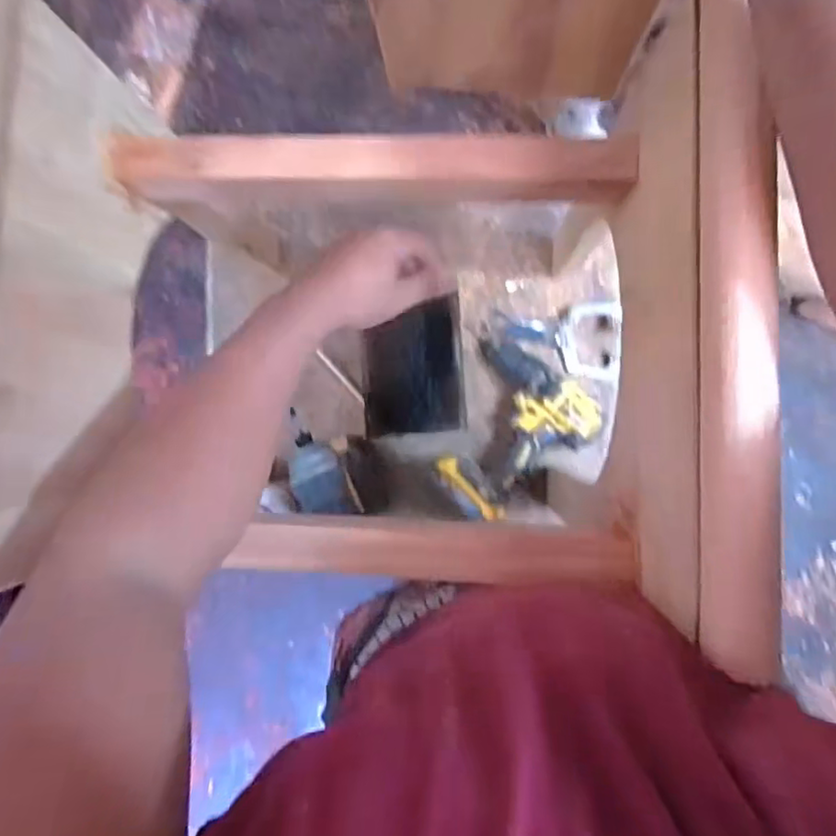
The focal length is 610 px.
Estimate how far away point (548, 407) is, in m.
0.787
